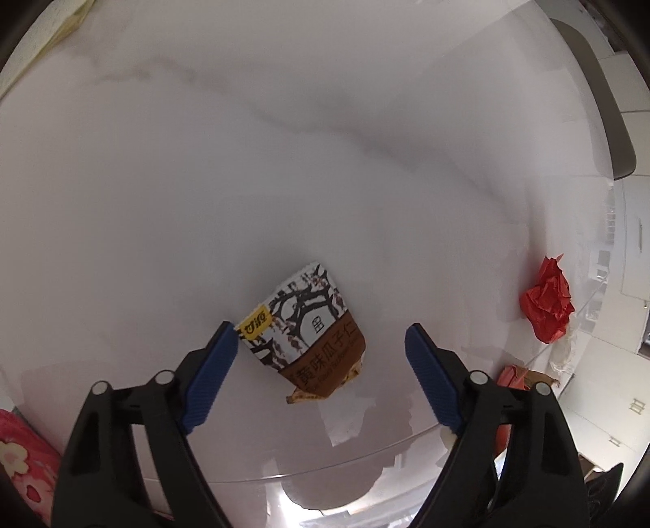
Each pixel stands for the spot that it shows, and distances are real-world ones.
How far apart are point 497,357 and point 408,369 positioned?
0.099 metres

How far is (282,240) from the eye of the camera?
0.115 meters

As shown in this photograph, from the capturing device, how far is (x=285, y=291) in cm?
10.8

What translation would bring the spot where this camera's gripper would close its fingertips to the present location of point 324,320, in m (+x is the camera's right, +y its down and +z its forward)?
(0.002, -0.009, -0.018)

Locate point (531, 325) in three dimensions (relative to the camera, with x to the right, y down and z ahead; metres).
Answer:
(0.201, 0.058, 0.171)

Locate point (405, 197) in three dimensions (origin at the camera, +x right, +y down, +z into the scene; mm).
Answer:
(45, -36, 124)

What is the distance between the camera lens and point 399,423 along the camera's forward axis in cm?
15.1

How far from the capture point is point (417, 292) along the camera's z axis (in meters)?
0.134

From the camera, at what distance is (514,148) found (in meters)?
0.137

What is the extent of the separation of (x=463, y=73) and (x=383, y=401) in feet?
0.781

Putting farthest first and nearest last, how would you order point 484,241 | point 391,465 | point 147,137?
point 391,465 > point 484,241 > point 147,137

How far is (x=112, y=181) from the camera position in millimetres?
91

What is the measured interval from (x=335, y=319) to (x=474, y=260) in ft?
0.327

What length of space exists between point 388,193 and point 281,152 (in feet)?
0.187

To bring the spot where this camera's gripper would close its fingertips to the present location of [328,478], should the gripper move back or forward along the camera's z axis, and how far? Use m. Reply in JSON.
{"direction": "forward", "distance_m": 0.020}

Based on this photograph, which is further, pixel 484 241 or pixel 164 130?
pixel 484 241

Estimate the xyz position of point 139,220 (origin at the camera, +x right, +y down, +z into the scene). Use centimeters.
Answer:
(-8.9, -2.2, 9.9)

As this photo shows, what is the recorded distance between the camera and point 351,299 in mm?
127

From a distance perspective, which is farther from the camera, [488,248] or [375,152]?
[488,248]

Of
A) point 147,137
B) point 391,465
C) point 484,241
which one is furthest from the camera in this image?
point 391,465

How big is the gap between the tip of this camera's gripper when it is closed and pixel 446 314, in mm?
80

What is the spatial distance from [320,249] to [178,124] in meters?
0.097

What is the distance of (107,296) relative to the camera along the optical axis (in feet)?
0.326

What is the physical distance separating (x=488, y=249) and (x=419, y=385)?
0.341ft

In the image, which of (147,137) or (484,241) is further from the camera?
(484,241)

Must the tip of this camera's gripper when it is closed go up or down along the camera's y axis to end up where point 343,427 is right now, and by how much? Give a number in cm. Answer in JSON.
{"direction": "down", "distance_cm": 7.3}

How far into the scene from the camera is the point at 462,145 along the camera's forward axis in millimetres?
126
